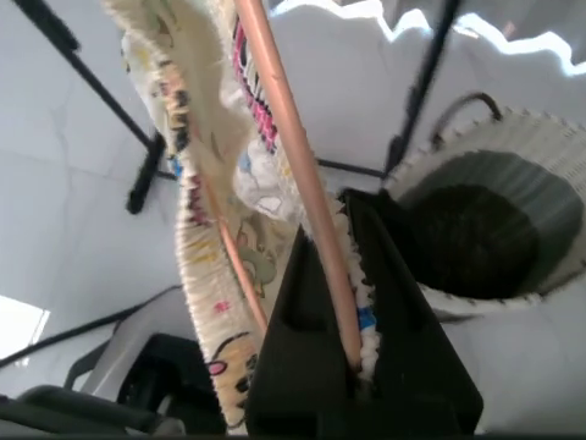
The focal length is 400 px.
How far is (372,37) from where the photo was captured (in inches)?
51.75

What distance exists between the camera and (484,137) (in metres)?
0.80

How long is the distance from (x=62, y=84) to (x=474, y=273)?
1.45 metres

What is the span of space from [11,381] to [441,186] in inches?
50.34

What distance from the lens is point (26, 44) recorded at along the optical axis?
1.42m

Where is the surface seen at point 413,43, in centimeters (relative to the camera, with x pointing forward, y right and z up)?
(129.7, 40.0, 58.5)

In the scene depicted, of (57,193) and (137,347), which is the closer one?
(137,347)

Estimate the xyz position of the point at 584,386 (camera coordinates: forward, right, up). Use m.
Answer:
(1.001, 0.762, -0.436)

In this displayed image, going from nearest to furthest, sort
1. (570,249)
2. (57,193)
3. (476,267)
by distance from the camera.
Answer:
(570,249), (476,267), (57,193)

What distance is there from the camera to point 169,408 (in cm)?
83.9

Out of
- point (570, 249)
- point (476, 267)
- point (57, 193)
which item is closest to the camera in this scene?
point (570, 249)

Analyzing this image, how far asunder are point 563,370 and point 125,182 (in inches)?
53.61

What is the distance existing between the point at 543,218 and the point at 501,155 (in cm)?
20.6

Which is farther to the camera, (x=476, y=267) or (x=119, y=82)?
(x=119, y=82)

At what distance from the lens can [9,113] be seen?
135.4cm

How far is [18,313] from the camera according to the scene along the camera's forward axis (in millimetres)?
1149

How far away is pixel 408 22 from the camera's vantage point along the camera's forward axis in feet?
4.16

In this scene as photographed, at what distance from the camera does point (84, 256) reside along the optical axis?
3.914ft

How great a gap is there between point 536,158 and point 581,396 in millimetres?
655

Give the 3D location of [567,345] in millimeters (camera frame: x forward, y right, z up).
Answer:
(1028, 735, -336)

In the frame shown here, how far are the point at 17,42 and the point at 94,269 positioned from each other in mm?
910

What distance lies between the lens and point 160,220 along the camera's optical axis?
120.8 centimetres

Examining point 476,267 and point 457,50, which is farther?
point 457,50
